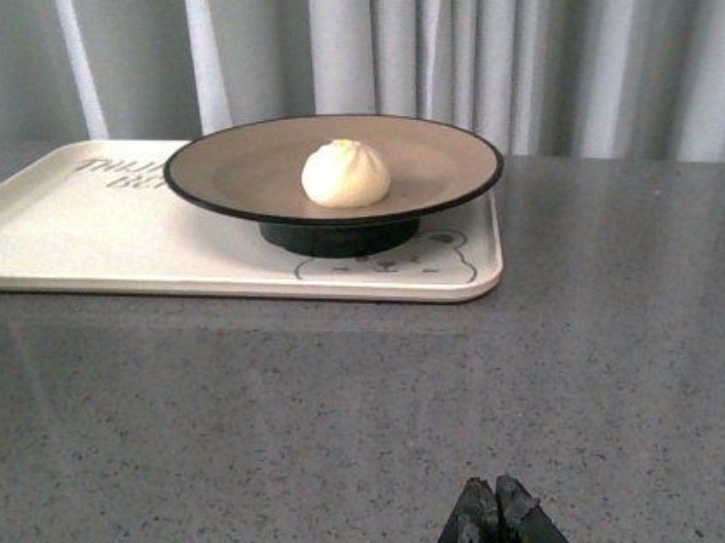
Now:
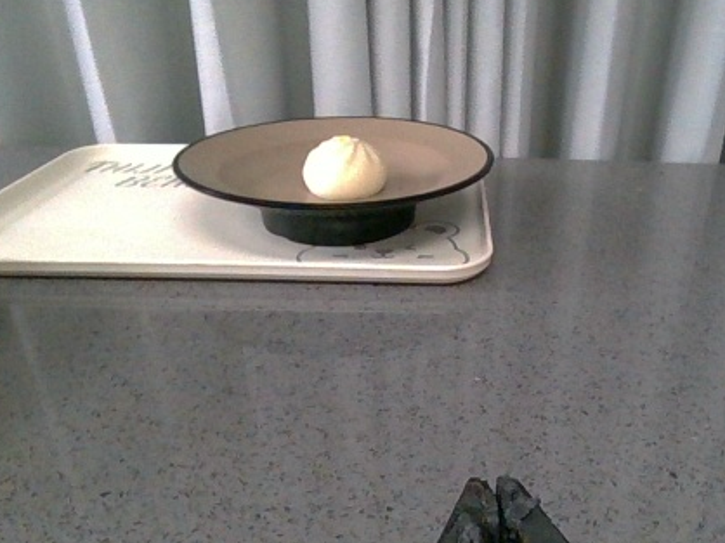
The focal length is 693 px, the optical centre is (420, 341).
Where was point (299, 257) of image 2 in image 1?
[297, 271]
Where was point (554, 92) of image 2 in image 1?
[566, 87]
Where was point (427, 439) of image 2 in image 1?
[432, 488]
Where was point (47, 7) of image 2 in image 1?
out of view
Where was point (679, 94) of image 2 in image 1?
[697, 90]
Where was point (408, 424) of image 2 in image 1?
[412, 469]
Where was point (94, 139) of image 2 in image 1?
[86, 133]
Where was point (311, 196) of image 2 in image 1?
[310, 205]
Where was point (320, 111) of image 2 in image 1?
[321, 108]
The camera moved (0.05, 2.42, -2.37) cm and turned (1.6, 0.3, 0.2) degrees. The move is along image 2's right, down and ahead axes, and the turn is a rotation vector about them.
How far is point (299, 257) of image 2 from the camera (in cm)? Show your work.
Same point in image 1: (297, 271)
Lens distortion: small
Without the rotation = (297, 271) rotated by (-1.6, -0.3, -0.2) degrees = (293, 291)
Shift in y = 291 - 257 = 34 px
Pixels from centre = 291 - 341 = -50 px
Depth = (focal length * move down - pixels from centre * move ahead) / shift = (693 * 2.42 - (-50) * (-2.37)) / 34 = (1677.06 - 118.5) / 34 = 1558.56 / 34 = 45.8 cm
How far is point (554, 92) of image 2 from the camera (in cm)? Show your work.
Same point in image 1: (566, 87)
Lens distortion: small
Without the rotation = (566, 87) rotated by (-1.6, -0.3, -0.2) degrees = (560, 109)
Shift in y = 109 - 92 = 17 px
Pixels from centre = 109 - 341 = -232 px
Depth = (focal length * move down - pixels from centre * move ahead) / shift = (693 * 2.42 - (-232) * (-2.37)) / 17 = (1677.06 - 549.84) / 17 = 1127.22 / 17 = 66.3 cm
